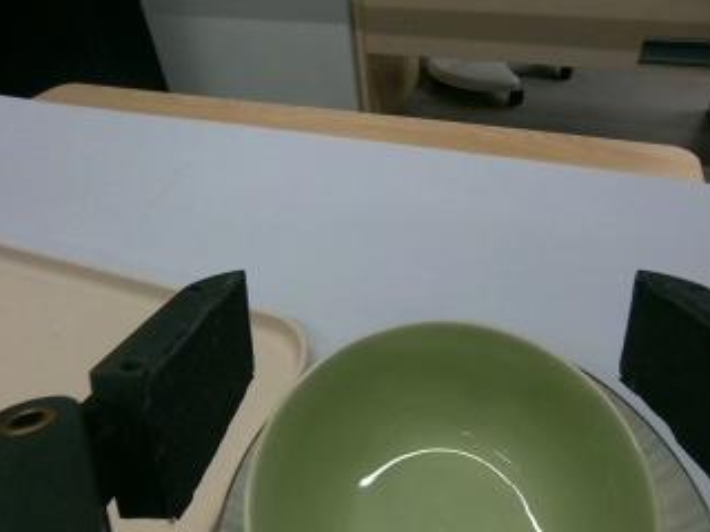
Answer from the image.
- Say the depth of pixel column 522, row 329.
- 26.8 cm.
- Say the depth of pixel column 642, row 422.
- 18.9 cm.
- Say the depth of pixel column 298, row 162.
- 43.3 cm.
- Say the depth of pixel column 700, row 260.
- 29.1 cm.
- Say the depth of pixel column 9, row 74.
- 112.1 cm.
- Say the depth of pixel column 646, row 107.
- 164.3 cm.
